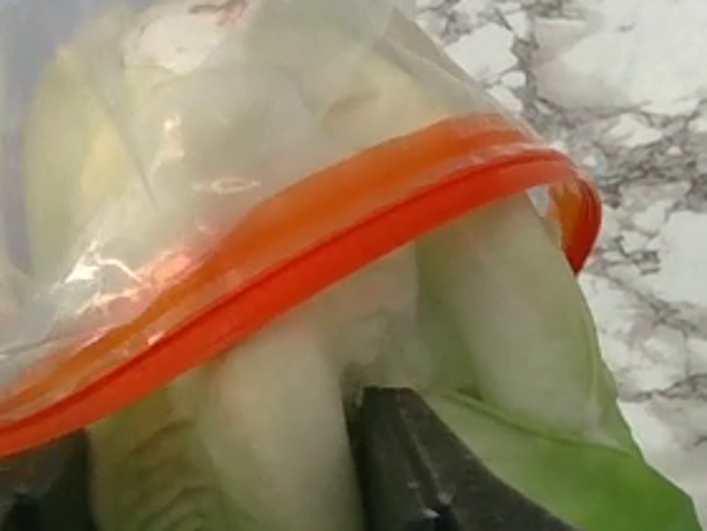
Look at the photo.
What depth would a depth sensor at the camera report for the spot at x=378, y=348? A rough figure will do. Looks like 14 centimetres.
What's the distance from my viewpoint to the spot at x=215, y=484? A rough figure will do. Depth: 12 centimetres.
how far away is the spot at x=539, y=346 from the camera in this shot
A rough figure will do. I'd estimate 15 centimetres.
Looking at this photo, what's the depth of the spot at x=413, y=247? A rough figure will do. 14 centimetres.
